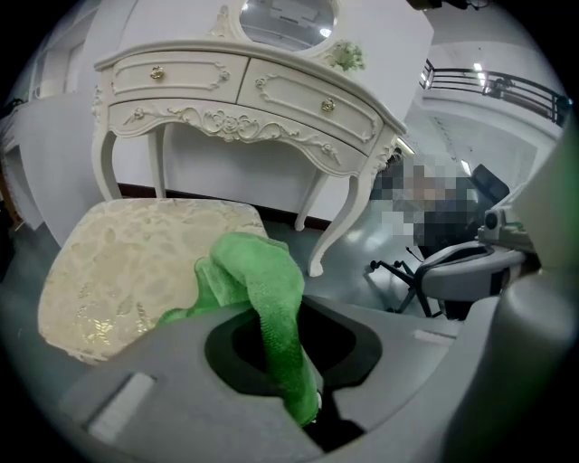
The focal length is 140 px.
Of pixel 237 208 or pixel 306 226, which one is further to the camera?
pixel 306 226

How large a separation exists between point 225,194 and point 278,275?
0.886 meters

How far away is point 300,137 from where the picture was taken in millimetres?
312

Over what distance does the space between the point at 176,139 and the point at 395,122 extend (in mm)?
1003

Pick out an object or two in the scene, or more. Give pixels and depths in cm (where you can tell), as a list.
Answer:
- white dressing table (243, 99)
- cushioned seat (127, 263)
- green cloth (261, 281): 7.9 cm

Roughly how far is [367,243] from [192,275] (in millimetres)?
1412

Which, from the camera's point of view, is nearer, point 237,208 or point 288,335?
point 288,335

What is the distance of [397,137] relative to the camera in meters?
0.337

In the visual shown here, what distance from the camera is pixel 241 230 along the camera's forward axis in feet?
0.664

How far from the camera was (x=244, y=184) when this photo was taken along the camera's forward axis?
818 mm

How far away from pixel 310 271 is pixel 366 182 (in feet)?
1.667

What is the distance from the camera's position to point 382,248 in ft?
4.141

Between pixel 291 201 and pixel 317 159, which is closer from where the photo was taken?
pixel 317 159

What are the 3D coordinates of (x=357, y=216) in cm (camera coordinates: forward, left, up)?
(50.3, -27.0, 4.6)

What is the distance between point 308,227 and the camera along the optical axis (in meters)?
1.094

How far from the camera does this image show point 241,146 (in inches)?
26.35

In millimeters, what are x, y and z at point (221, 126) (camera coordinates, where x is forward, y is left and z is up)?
(264, 164, 248)

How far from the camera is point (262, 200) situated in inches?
35.66
